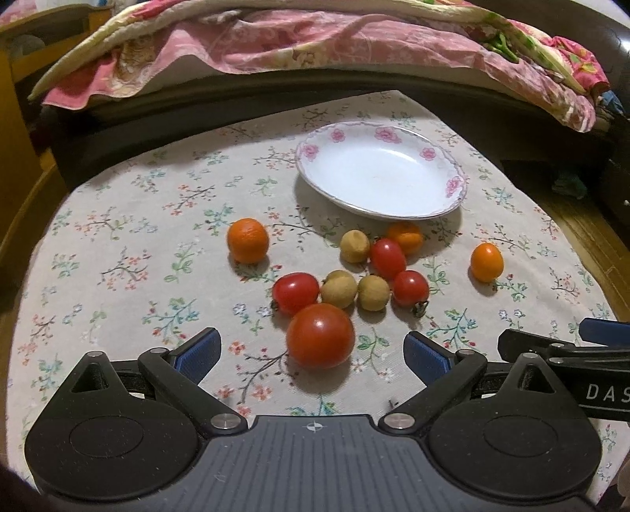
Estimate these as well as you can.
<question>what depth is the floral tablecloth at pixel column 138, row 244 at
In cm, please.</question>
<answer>24.6 centimetres</answer>
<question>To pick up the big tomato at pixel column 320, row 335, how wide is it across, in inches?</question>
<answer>1.6 inches</answer>
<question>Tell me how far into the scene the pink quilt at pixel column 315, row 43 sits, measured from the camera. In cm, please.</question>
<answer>31.4 centimetres</answer>
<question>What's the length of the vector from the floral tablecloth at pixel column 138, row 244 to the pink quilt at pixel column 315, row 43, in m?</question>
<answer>0.334 metres</answer>
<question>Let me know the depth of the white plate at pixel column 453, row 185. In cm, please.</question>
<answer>28.9 centimetres</answer>
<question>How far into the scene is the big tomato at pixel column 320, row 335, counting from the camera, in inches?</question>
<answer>6.5 inches</answer>
